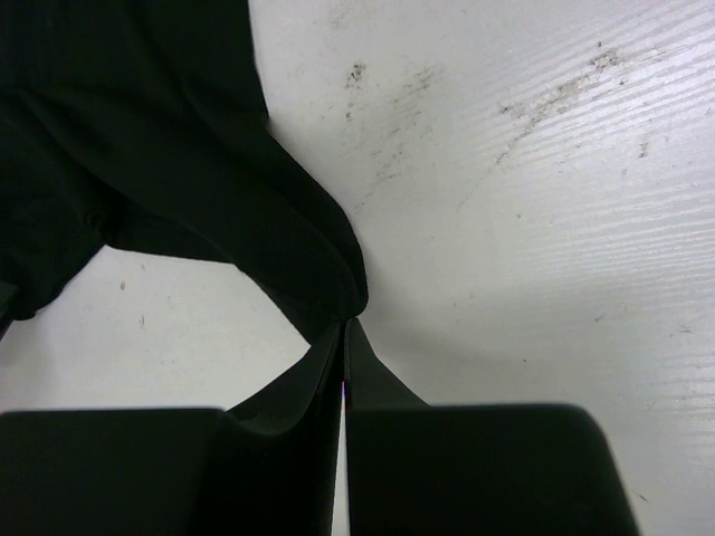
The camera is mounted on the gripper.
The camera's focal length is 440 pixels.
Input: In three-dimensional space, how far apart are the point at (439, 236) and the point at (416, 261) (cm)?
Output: ~1.5 centimeters
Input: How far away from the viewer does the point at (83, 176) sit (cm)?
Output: ~25.3 centimeters
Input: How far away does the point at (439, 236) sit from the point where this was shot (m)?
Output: ~0.187 meters
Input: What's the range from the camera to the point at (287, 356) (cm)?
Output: ~23.0 centimeters
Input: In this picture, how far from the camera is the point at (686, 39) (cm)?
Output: ~14.3 centimeters
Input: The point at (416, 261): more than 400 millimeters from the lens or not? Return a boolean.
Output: False
